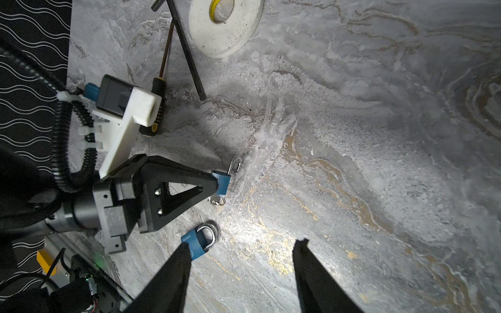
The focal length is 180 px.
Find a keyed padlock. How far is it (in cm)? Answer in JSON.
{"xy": [223, 176], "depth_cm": 21.2}
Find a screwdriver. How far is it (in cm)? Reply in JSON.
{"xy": [159, 87], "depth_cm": 29.2}
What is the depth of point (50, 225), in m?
0.161
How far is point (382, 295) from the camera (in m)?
0.170
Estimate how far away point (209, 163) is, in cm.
26.4
